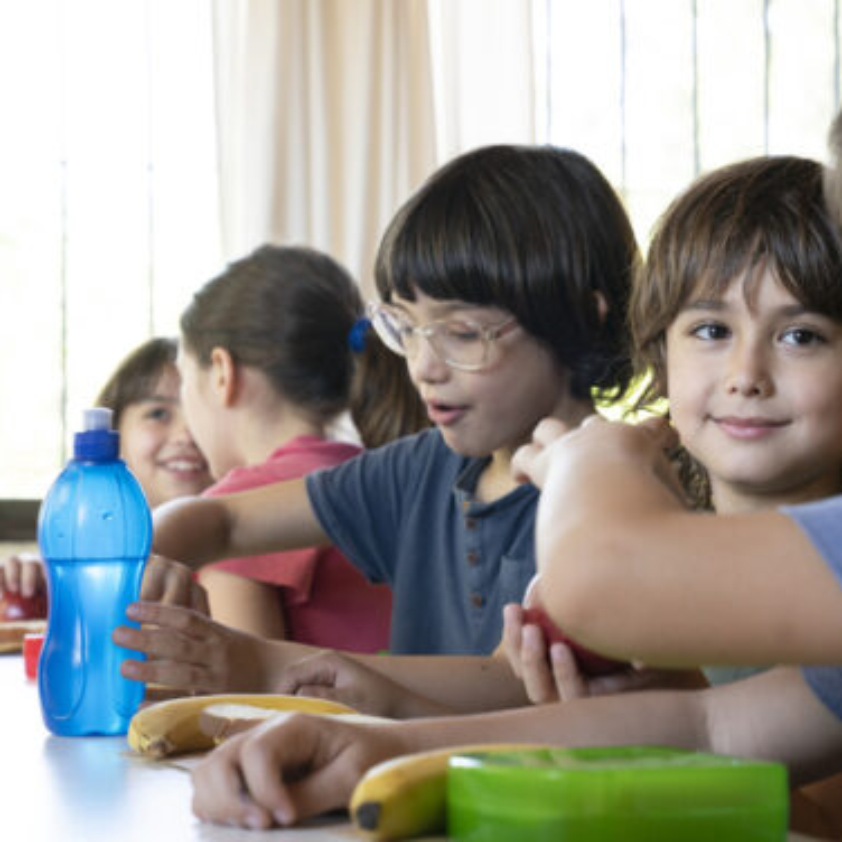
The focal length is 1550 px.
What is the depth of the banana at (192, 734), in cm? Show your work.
Endpoints: (131, 751), (348, 707)
Actual span ≈ 14.7 cm
Apparent span = sqrt((348 - 131)^2 + (751 - 707)^2) = 221 px
Depth = focal length * actual span / apparent span = 1550 * 14.7 / 221 = 103.1 cm
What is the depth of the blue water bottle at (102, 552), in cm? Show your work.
Endpoints: (94, 407), (94, 736)
Actual span ≈ 26.2 cm
Apparent span = 736 - 407 = 329 px
Depth = focal length * actual span / apparent span = 1550 * 26.2 / 329 = 123.4 cm
